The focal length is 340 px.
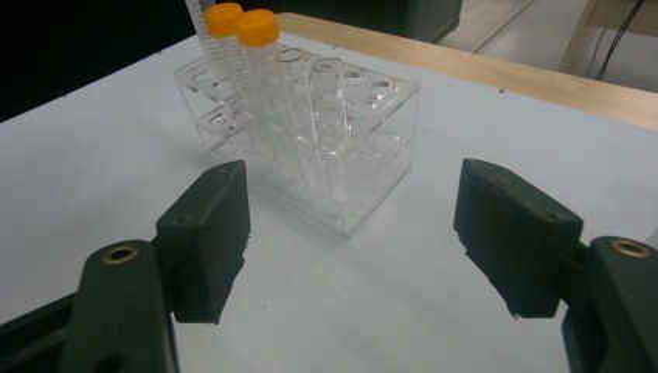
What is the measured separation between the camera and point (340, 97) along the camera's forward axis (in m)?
0.192

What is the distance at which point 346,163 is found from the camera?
7.03 inches

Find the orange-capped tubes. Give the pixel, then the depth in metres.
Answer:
(241, 31), 0.166 metres

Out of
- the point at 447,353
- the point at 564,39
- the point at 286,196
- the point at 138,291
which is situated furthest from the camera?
the point at 564,39

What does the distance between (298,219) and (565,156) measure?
8.07 inches

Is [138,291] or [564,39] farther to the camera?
[564,39]

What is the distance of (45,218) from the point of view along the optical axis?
0.252 meters

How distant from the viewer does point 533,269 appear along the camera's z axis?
0.242 ft

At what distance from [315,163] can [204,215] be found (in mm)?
128

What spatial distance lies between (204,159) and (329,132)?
14.8 centimetres

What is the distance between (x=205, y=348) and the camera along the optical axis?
6.97 inches

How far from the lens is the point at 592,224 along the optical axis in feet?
0.689

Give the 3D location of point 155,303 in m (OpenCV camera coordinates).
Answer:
(-0.028, 0.019, 0.055)

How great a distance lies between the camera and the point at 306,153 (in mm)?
196

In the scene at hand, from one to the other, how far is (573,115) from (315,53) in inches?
10.68

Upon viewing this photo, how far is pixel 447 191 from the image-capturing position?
23.9 centimetres

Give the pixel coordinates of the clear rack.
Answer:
(311, 148)

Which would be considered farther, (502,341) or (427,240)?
(427,240)

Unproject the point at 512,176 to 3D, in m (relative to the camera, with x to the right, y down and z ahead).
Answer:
(0.049, -0.003, 0.089)
